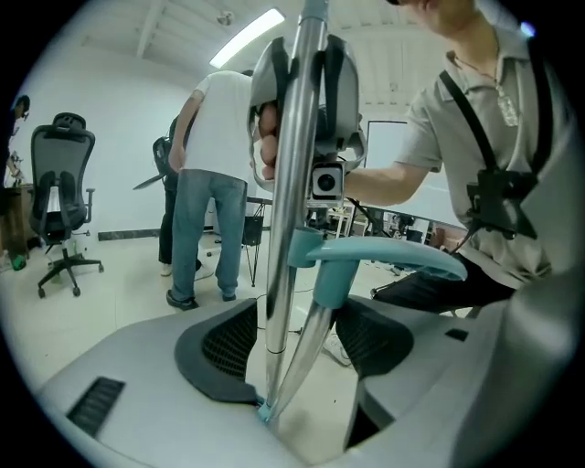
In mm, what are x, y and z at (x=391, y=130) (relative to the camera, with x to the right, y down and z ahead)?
(940, -964, 983)

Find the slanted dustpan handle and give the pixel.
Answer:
[314, 328]

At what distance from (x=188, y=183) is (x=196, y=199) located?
0.299ft

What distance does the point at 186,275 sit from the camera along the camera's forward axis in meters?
0.665

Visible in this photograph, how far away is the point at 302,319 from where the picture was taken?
848 millimetres

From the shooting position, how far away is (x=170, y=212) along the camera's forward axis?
0.884m

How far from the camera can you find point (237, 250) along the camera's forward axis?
86.8cm

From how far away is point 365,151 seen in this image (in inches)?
5.38

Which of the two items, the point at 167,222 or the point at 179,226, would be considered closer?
the point at 179,226

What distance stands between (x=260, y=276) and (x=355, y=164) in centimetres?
134.4

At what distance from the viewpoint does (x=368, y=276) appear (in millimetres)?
1650

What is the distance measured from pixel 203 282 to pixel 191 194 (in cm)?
77.9

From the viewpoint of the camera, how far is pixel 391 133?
38.90 inches

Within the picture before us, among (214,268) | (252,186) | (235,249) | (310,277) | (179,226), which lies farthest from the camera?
(252,186)

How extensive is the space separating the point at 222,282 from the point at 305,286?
2.462 ft

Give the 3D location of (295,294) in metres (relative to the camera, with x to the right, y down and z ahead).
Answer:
(0.016, 0.554, 1.117)

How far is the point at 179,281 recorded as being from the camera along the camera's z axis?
652mm

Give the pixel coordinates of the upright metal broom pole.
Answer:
(291,182)

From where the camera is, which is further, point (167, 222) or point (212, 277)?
point (212, 277)
